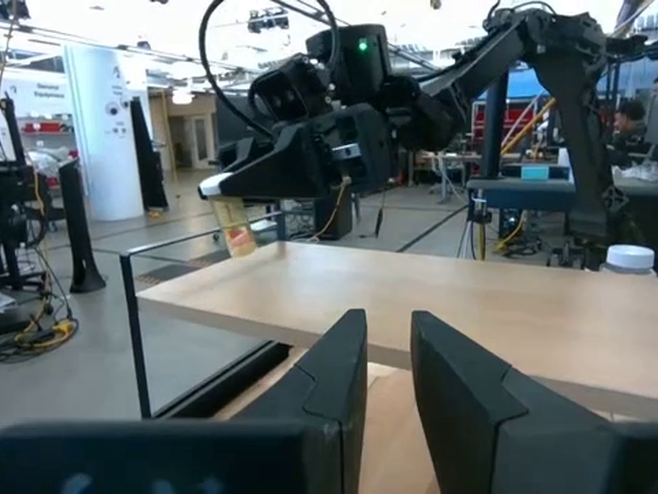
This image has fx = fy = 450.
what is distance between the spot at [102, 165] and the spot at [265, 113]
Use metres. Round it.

roughly 4.15 m

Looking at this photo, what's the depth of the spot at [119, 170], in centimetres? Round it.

Maybe 402 cm.

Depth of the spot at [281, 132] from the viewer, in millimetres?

The camera is 336 mm from the spot at [281, 132].

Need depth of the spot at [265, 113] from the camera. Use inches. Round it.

Roughly 13 in from the viewpoint.

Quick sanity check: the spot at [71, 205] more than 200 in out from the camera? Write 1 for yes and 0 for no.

0

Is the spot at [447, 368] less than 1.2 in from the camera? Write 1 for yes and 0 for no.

0

